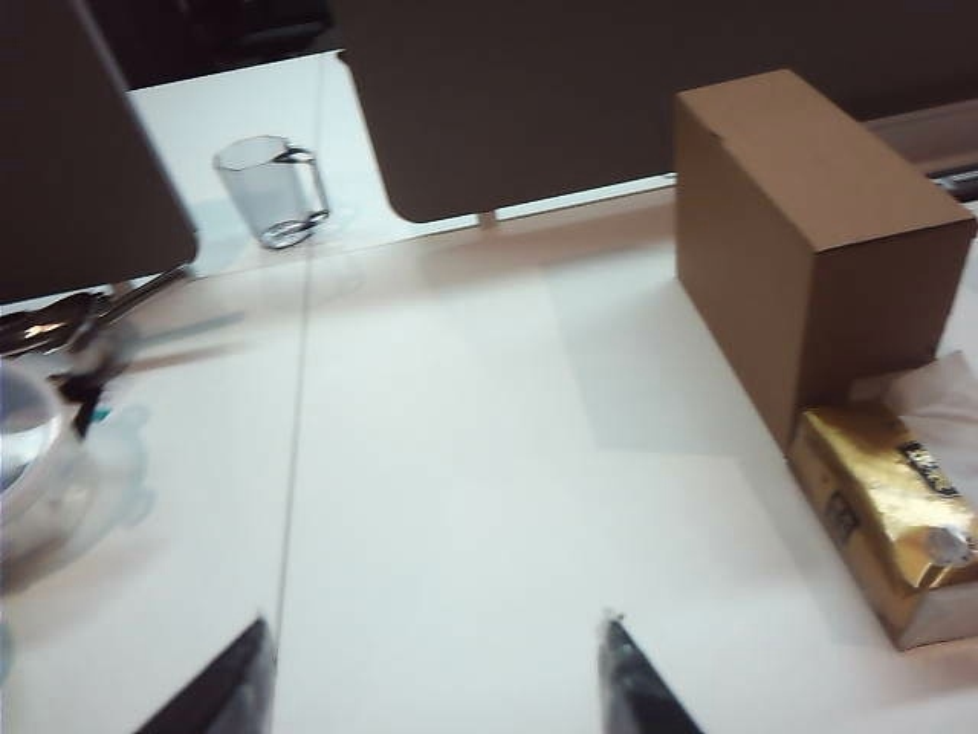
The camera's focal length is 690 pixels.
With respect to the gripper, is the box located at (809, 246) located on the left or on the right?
Right.
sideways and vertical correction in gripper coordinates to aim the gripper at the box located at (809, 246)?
Right: 17.3 cm; down: 4.6 cm.
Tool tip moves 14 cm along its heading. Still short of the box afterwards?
Yes.
